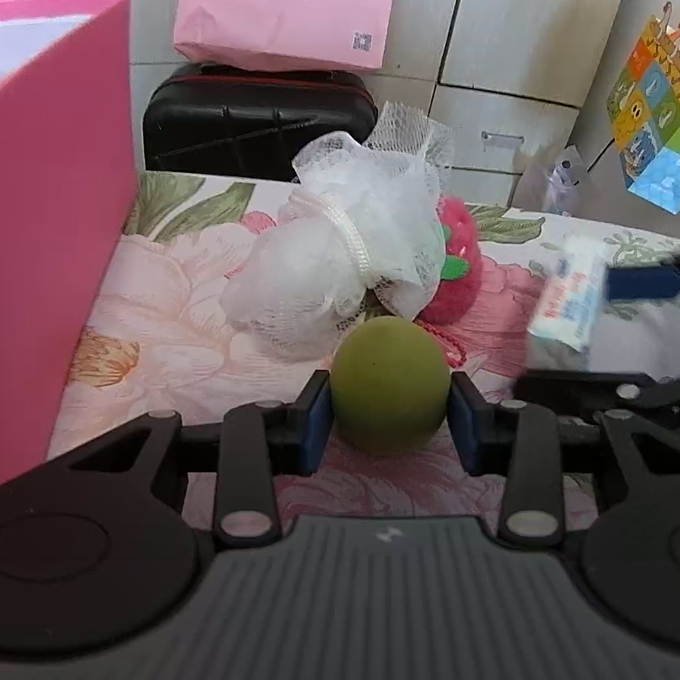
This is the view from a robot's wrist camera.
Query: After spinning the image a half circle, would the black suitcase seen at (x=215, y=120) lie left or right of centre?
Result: Right
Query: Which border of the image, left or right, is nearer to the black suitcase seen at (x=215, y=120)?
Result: Left
